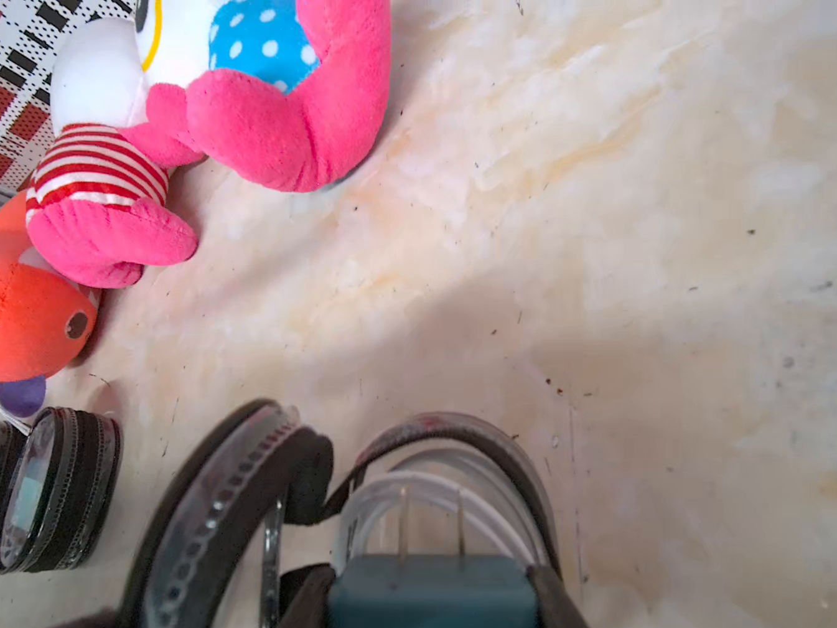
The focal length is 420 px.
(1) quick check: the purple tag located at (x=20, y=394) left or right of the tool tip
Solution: Left
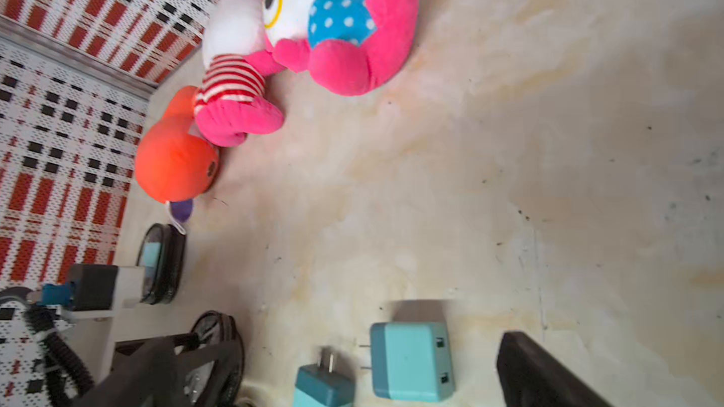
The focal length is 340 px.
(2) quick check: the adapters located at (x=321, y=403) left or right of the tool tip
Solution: Left
